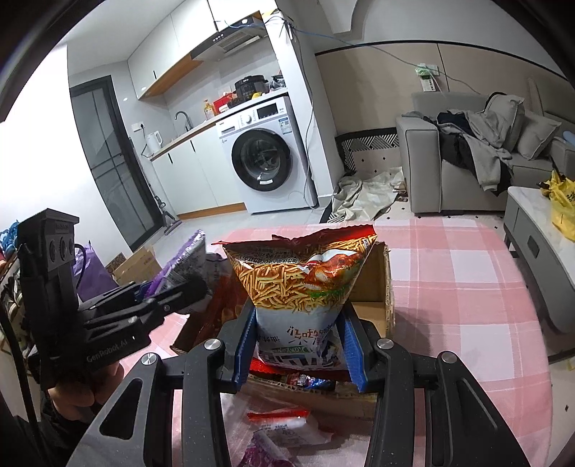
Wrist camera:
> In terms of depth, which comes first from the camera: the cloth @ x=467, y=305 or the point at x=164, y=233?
The cloth @ x=467, y=305 is closer.
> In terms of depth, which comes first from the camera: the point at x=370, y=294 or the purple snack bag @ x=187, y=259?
The purple snack bag @ x=187, y=259 is closer.
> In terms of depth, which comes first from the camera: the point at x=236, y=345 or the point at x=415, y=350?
The point at x=236, y=345 is closer.
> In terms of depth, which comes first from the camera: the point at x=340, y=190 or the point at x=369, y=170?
The point at x=340, y=190 is closer.
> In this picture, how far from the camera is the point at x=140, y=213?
Approximately 2609 mm.
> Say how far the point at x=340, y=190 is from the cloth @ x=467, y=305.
Around 2079 mm, point to point.
